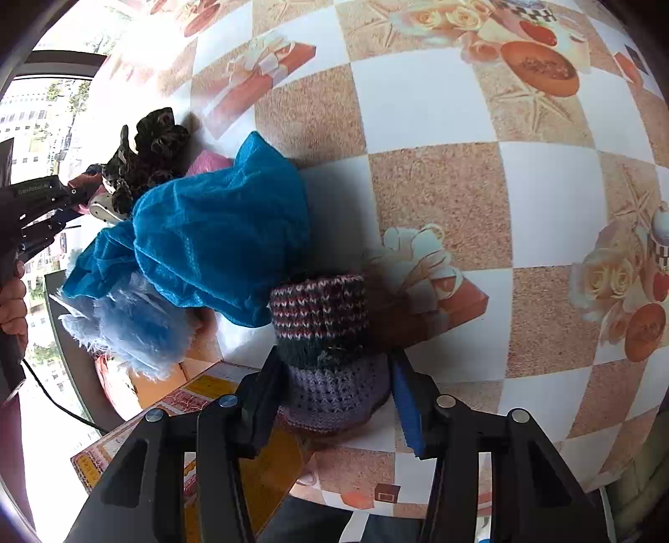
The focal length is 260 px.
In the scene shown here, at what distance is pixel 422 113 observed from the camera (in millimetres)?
101

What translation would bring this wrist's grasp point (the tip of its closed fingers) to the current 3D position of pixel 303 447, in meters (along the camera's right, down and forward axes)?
(-0.026, 0.082, 0.031)

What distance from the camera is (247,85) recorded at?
0.416ft

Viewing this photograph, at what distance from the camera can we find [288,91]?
12.0cm

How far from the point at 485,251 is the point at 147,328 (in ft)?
0.584

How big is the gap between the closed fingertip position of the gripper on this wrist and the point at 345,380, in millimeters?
34

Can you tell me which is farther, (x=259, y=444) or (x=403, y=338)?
(x=403, y=338)

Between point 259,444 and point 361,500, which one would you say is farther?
point 361,500

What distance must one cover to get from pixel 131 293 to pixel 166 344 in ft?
0.112

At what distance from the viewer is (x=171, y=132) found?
0.138 m

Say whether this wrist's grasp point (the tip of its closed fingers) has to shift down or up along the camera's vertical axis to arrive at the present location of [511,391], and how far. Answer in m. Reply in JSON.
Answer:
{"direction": "down", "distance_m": 0.024}

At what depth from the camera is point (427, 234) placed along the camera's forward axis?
115 millimetres

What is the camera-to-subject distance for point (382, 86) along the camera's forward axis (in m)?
0.103

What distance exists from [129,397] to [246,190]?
0.224 m

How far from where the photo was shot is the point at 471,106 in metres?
0.091

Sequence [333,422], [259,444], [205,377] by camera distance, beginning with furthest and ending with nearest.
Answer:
1. [205,377]
2. [333,422]
3. [259,444]

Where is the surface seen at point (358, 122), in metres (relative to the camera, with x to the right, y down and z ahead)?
(0.011, -0.084, 0.113)

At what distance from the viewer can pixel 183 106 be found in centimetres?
14.8

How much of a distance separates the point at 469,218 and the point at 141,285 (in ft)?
0.536

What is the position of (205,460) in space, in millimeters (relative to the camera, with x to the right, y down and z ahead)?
(-34, 45, 48)

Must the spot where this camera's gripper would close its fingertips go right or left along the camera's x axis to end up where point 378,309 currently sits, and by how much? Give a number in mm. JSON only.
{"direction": "right", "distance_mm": 20}

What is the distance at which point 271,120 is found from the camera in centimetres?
12.8

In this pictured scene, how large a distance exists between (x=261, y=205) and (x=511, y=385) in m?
0.157

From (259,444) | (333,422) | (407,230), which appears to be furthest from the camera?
(407,230)

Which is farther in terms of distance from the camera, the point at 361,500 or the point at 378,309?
the point at 361,500

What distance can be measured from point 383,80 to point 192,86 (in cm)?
16.1

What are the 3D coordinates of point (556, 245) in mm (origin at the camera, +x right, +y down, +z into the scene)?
(108, -20, 92)
